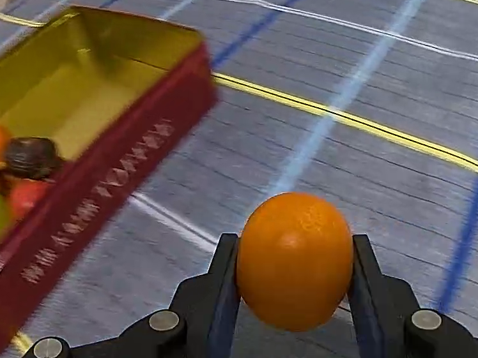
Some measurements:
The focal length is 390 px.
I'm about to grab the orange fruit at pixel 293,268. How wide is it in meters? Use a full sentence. From the image, the width of the orange fruit at pixel 293,268 is estimated at 0.031 m.
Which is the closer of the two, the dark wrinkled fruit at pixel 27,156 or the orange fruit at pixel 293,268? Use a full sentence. Depth-wise, of the dark wrinkled fruit at pixel 27,156 and the orange fruit at pixel 293,268, the nearer is the orange fruit.
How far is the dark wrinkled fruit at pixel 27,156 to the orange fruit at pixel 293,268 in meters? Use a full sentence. Measured point to point, the dark wrinkled fruit at pixel 27,156 and the orange fruit at pixel 293,268 are 0.202 m apart.
